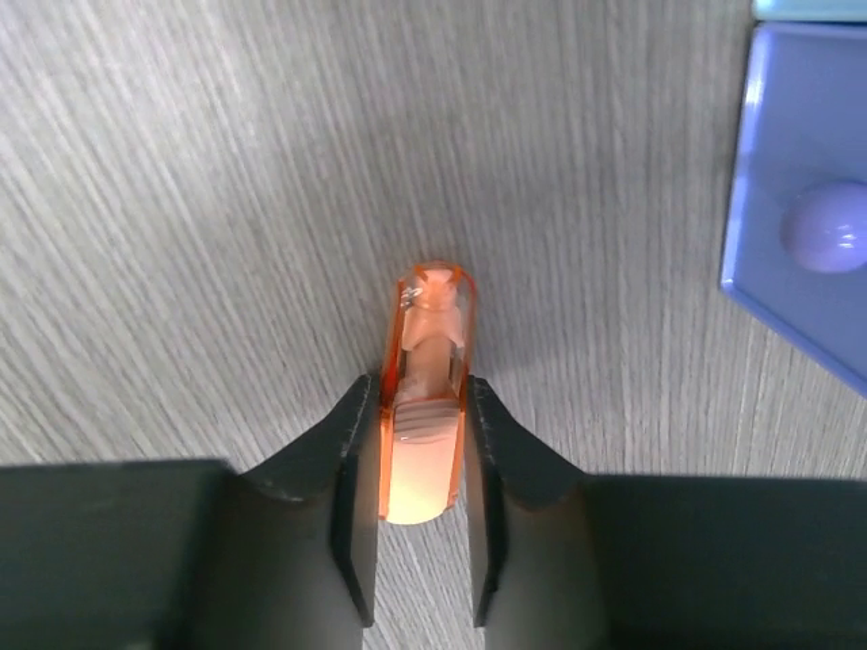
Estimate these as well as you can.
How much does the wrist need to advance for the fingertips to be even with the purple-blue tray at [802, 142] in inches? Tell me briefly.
1.1 inches ahead.
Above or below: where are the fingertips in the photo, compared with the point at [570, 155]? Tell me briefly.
In the photo, the fingertips are below the point at [570, 155].
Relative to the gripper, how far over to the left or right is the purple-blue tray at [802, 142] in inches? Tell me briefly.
That's 3.4 inches to the right.
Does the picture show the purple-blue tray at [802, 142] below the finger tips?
No.
